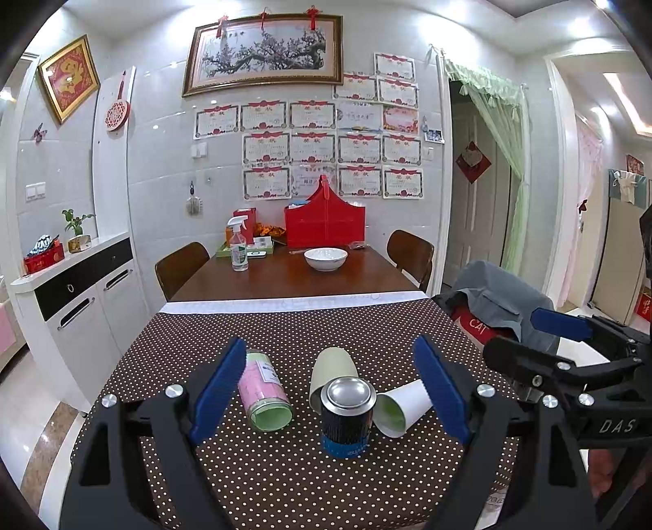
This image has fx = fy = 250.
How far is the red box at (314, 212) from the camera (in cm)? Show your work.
Physical size ≈ 40.8 cm
Opposite edges: (284, 214), (365, 210)
Size in the image = sqrt((365 - 284)^2 + (214 - 210)^2) = 81 px
Distance = focal length * physical size / size in the image = 250 * 40.8 / 81 = 125.9 cm
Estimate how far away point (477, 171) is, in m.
1.920
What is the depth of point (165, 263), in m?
0.863
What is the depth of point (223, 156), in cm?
122.3
